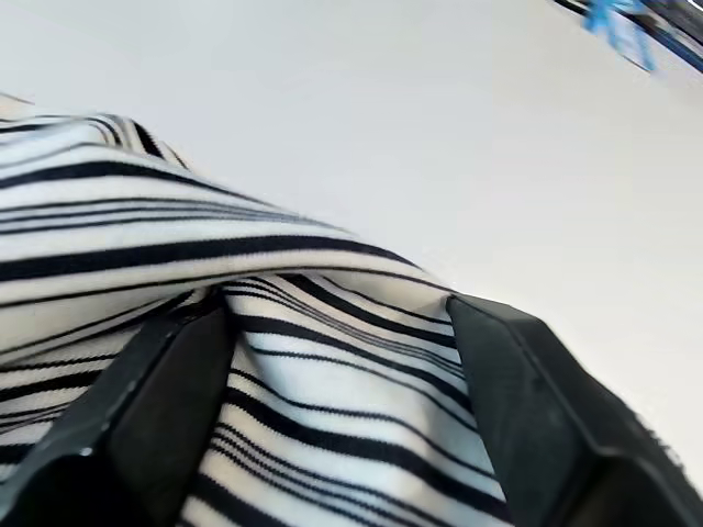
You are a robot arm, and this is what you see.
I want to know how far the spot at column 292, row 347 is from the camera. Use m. 0.082 m
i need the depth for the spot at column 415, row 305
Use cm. 9.9 cm
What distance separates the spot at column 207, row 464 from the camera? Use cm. 7.5 cm
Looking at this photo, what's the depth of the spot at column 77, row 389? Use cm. 7.7 cm
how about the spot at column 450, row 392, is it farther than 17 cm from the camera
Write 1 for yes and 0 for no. 0
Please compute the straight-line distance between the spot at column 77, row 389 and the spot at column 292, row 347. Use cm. 5.0 cm
